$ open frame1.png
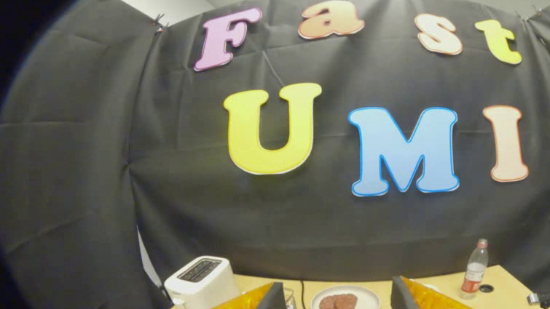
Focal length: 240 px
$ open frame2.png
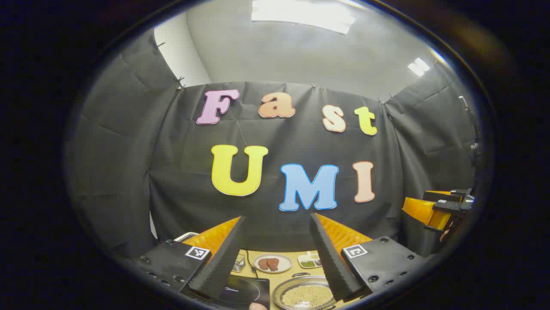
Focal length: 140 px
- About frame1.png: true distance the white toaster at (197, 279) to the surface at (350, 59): 38.9 inches
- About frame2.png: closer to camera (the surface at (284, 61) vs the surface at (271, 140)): The surface at (271, 140)
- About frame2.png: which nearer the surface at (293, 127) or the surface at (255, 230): The surface at (255, 230)
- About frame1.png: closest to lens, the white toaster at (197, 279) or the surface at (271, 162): The white toaster at (197, 279)
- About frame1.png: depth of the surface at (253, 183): 33.2 inches
